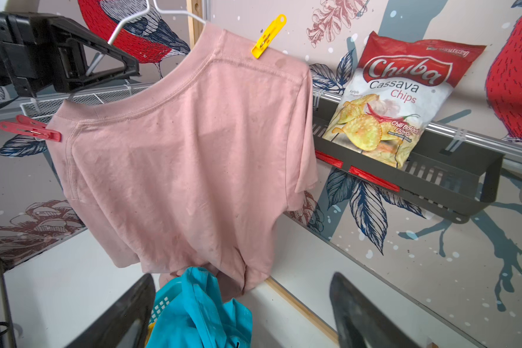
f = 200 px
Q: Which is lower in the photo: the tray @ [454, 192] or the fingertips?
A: the fingertips
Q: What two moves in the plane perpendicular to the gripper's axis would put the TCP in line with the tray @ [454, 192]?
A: right by 0.329 metres, down by 0.079 metres
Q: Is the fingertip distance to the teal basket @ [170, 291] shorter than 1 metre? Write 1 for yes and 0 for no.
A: 1
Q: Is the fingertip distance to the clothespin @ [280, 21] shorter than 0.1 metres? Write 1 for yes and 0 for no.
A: 0
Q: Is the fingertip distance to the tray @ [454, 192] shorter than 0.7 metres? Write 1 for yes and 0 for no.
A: 1
